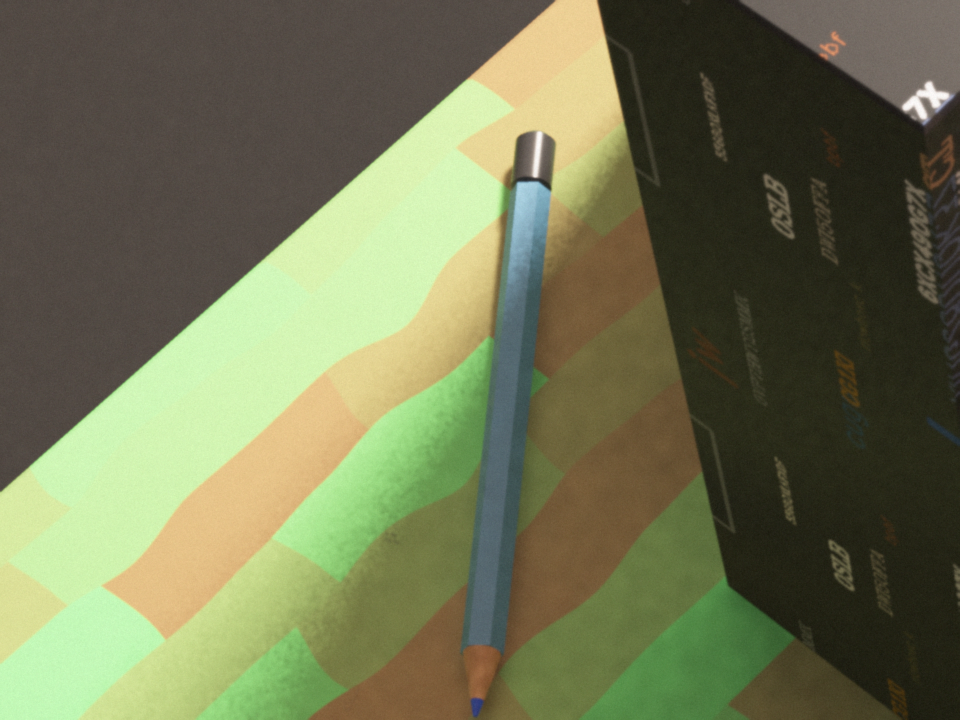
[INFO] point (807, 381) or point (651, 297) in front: Point (807, 381)
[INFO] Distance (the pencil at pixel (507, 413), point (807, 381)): 127 mm
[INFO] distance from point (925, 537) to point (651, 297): 137 mm
